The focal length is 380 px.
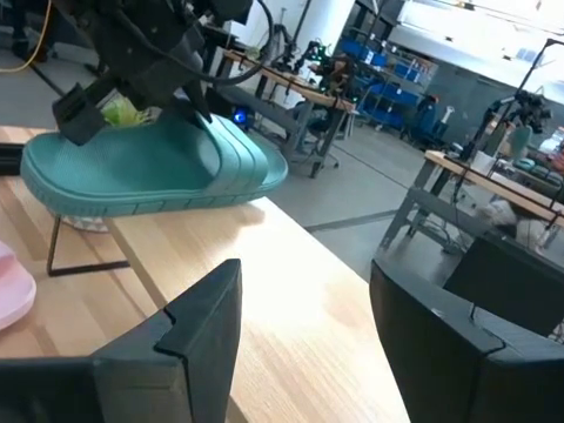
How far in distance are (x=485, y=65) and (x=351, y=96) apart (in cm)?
174.9

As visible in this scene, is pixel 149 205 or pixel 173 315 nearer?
pixel 173 315

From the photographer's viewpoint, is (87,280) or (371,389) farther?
(87,280)

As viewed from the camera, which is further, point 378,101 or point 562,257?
point 378,101

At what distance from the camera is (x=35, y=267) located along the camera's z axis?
1.393 ft

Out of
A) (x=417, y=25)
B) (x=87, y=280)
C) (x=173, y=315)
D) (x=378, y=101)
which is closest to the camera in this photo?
(x=173, y=315)

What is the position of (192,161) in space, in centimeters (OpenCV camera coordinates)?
(-9.1, -5.0, 38.6)

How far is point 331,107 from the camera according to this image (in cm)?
356.4

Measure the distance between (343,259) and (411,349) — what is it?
8.460 ft

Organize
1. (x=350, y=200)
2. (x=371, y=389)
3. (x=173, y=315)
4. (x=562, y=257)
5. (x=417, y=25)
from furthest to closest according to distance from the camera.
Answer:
(x=417, y=25) > (x=350, y=200) > (x=562, y=257) > (x=371, y=389) > (x=173, y=315)

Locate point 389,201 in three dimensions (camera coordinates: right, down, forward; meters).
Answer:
(1.156, -0.108, 4.135)

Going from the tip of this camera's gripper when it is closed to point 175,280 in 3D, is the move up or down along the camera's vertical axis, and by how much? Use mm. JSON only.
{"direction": "down", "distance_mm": 30}

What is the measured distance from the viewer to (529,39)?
13.159ft

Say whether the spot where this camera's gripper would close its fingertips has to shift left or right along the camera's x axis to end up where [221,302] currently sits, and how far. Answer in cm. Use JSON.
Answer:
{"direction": "left", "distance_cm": 2.2}

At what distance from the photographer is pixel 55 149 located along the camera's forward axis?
0.990ft

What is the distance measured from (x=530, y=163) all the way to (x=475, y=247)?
30.36 inches

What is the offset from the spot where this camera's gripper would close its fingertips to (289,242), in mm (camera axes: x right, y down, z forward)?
(-2, 13, 269)

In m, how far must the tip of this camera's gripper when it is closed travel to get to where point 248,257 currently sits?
0.222

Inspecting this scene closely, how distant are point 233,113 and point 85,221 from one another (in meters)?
3.202

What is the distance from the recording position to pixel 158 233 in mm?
309

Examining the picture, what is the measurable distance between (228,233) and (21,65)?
4.197 metres

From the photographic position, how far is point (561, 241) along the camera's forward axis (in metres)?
2.506

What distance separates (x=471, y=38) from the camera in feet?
13.922

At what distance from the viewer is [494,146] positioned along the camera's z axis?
2563 millimetres

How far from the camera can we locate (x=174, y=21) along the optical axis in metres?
0.270

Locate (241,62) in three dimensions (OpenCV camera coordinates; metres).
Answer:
(-0.398, -1.454, 3.729)

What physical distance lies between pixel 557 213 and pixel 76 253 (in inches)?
107.08
